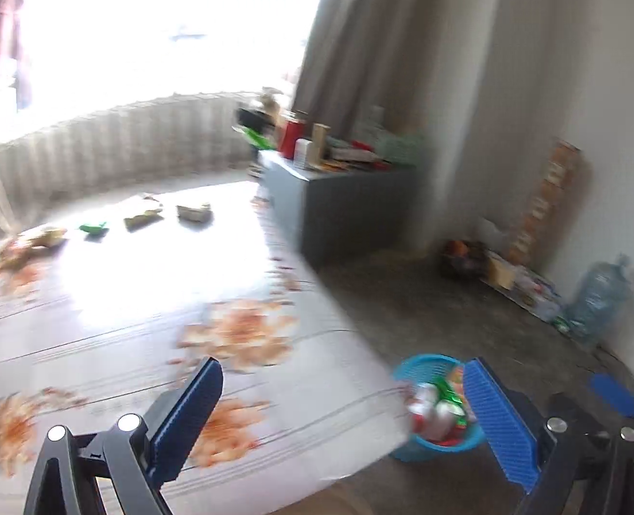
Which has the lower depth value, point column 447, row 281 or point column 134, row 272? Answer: point column 134, row 272
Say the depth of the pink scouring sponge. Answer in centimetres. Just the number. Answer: not in view
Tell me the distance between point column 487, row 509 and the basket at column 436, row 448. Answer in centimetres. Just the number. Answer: 34.3
